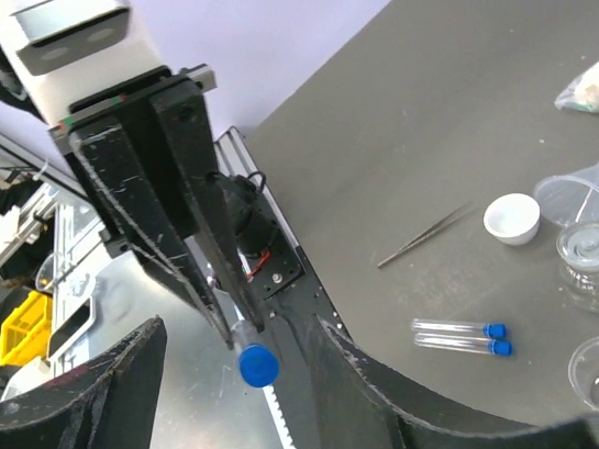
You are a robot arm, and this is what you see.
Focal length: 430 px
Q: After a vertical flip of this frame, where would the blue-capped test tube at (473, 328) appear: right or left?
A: right
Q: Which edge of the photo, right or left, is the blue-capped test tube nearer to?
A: right
